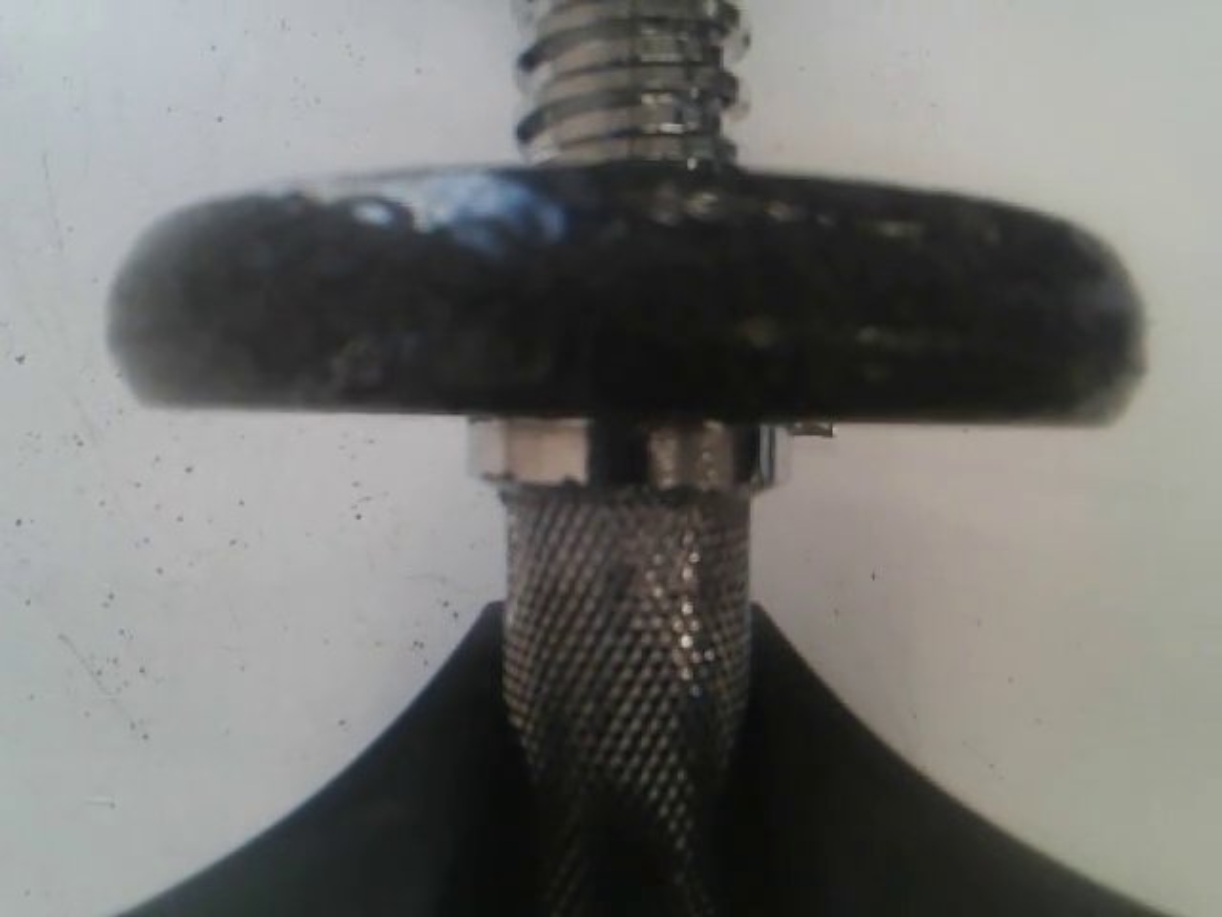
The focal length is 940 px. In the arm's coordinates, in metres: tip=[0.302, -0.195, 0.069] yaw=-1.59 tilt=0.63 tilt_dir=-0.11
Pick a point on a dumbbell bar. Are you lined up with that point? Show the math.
Dumbbell bar: at (627, 633)
Where the gripper would land, going straight down: (620, 666)
Error right in the picture ≈ -0.003 m
Error up in the picture ≈ 0.002 m
Picture right, in the arm's axes = (cos(yaw), sin(yaw)) = (cos(-1.59), sin(-1.59)) = (-0.019, -1.000)
Picture up, in the arm's axes = (-sin(yaw), cos(yaw)) = (1.000, -0.019)
Move = error right × picture right + error up × picture up = -0.003 × (-0.019, -1.000) + 0.002 × (1.000, -0.019) = (0.002, 0.003) m
New position = tip + move = (0.302, -0.195) + (0.002, 0.003) = (0.304, -0.192) m
Distance to move = √(0.002² + 0.003²) = 0.004 m
Lined up (within 0.02 m)? 0.004 < 0.02, so yes
